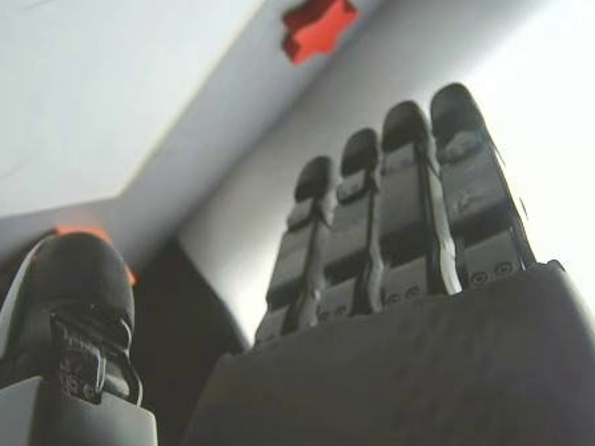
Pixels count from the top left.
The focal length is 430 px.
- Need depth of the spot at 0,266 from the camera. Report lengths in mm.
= 309
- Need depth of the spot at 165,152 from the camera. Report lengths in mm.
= 330
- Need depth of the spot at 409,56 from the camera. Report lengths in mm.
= 362
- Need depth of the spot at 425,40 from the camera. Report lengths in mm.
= 355
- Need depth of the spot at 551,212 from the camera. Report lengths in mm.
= 346
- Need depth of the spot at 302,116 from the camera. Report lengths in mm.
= 416
